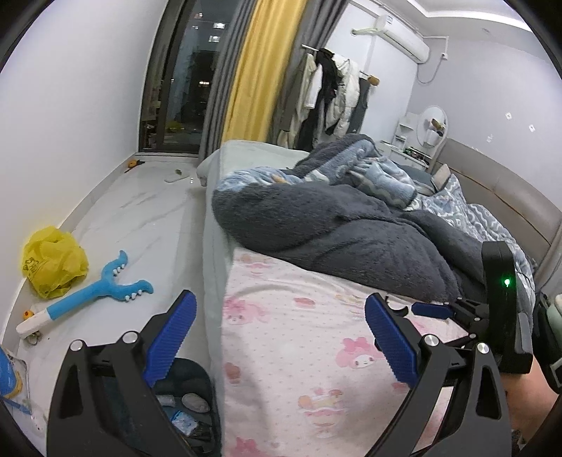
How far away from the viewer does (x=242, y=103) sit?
162.6cm

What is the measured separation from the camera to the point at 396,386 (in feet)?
0.627

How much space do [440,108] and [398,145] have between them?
775 mm

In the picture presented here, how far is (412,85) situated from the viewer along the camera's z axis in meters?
1.898

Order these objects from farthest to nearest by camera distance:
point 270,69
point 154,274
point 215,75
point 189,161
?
point 189,161
point 270,69
point 215,75
point 154,274

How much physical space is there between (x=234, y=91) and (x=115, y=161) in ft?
3.848

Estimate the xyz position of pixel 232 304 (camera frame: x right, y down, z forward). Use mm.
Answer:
(-68, 101, 290)

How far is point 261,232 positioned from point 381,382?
0.279m

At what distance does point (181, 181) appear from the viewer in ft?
5.150

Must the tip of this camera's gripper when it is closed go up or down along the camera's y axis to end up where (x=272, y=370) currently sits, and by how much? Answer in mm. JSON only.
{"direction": "down", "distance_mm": 118}

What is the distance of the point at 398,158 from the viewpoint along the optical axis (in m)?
2.017

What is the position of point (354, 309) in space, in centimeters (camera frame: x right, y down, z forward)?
(11.5, 11.7, 30.5)

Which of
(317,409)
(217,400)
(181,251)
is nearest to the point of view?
(317,409)

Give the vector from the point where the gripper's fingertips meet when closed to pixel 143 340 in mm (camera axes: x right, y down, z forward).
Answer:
(-55, 9, -64)

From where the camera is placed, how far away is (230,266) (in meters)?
0.350

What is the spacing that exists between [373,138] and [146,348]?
274.2 centimetres

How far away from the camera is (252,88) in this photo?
1.553 meters

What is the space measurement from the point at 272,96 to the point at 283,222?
1.787m

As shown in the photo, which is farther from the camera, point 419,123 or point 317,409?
point 419,123

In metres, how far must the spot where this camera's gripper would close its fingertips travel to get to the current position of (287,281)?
0.195

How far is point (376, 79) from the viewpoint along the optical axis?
5.571 ft

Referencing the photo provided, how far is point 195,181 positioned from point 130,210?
0.620 m

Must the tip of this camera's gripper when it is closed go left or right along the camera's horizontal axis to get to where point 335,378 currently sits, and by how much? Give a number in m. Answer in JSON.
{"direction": "right", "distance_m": 0.064}

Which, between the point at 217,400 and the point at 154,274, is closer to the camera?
the point at 217,400

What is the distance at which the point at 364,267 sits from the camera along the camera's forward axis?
1.137ft

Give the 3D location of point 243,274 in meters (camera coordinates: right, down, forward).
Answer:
(-0.056, 0.063, 0.323)

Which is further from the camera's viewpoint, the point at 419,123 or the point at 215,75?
the point at 419,123
